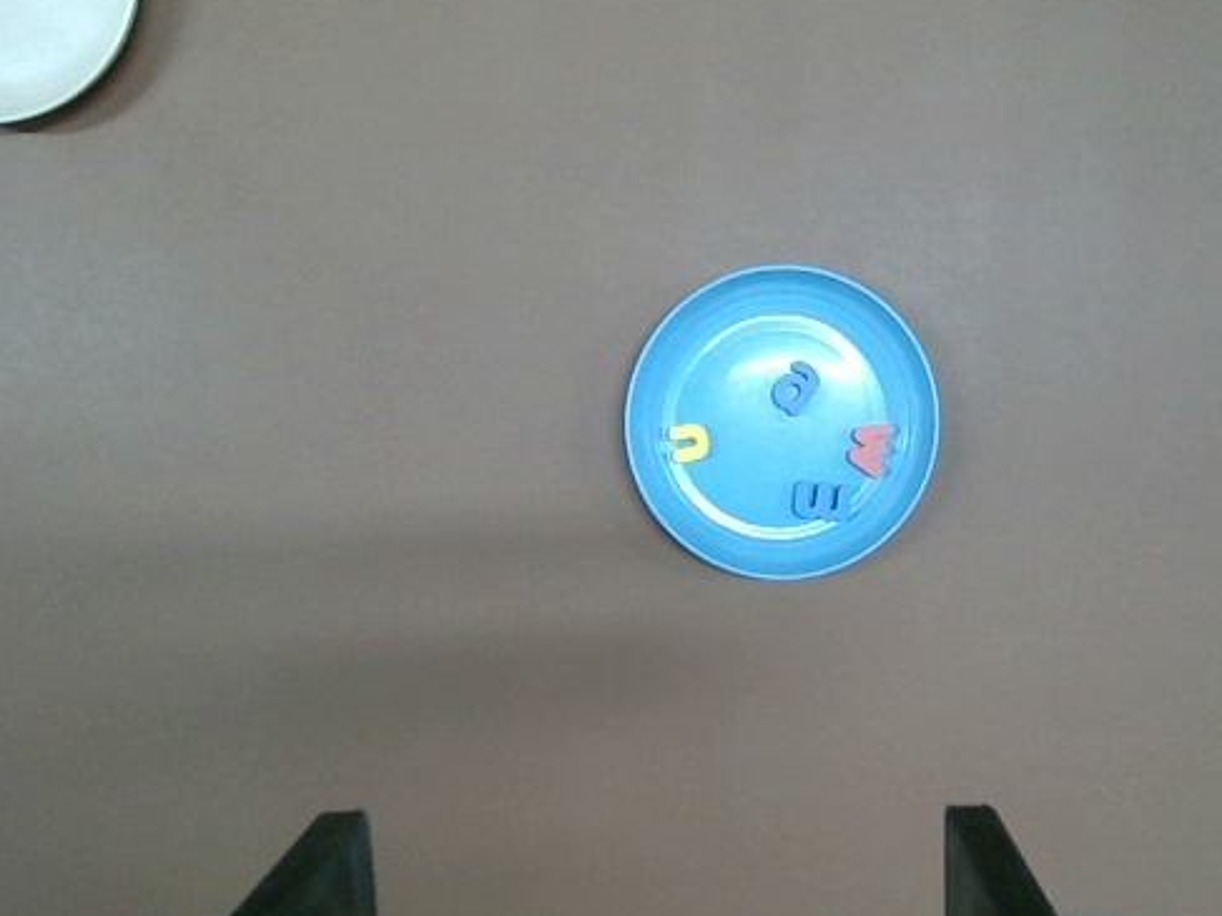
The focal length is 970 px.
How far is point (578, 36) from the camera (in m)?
0.614
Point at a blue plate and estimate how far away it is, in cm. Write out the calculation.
Location: (784, 390)
Opposite edges: (671, 533), (893, 312)
Span in the image = √((893 − 671)² + (533 − 312)²) = 313 px
Physical span ≈ 19.8 cm
Distance = focal length × physical span / span in the image = 970 × 19.8 / 313 = 61.4 cm
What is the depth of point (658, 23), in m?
0.613
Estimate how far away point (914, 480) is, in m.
0.619
